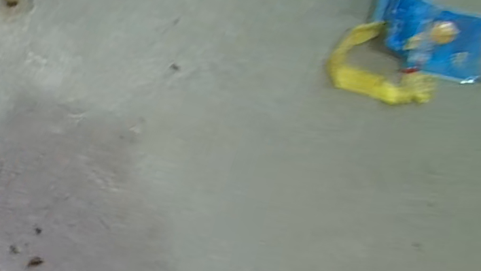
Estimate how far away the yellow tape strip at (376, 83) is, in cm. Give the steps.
Edge pixels: (329, 76), (432, 77)
True size ≈ 9.6 cm
Size in the image = √((432 - 329)² + (77 - 76)²) = 103 px
Focal length ≈ 450 px
Distance = focal length · true size / size in the image = 450 · 9.6 / 103 = 41.9 cm
